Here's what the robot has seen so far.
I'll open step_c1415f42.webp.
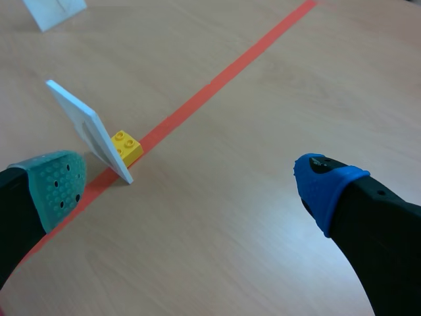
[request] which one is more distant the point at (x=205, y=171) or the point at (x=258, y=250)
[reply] the point at (x=205, y=171)
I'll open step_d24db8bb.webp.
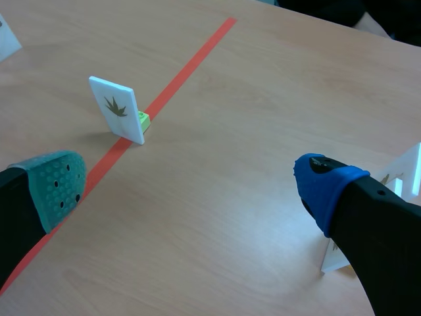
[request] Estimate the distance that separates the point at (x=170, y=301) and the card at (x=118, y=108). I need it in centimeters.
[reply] approx. 22cm
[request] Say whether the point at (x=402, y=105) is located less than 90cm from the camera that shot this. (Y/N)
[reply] Y
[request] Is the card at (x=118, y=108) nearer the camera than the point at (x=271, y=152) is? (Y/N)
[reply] Y
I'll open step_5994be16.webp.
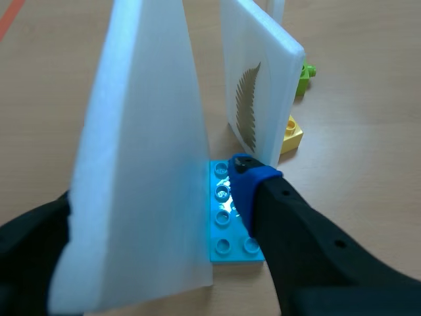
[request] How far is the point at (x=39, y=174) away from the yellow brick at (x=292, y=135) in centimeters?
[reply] approx. 21cm
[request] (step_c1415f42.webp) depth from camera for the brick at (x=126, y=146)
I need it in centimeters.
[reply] approx. 29cm
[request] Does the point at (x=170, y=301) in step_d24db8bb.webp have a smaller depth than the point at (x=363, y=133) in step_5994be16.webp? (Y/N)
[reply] N
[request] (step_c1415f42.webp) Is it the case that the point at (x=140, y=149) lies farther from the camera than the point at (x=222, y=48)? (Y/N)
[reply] N
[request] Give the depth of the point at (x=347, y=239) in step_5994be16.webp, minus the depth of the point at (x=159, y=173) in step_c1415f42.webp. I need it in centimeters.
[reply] -23cm
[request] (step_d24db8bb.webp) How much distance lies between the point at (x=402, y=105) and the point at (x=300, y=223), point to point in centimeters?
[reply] approx. 29cm
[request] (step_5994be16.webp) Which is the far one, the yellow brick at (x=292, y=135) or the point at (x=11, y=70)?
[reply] the point at (x=11, y=70)
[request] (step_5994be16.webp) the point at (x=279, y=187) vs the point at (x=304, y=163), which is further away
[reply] the point at (x=304, y=163)
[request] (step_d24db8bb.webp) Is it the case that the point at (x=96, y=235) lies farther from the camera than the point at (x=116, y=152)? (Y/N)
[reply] N
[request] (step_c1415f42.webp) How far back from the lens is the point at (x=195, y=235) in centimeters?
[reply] approx. 26cm
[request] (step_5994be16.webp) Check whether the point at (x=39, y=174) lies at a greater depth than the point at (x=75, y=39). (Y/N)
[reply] N
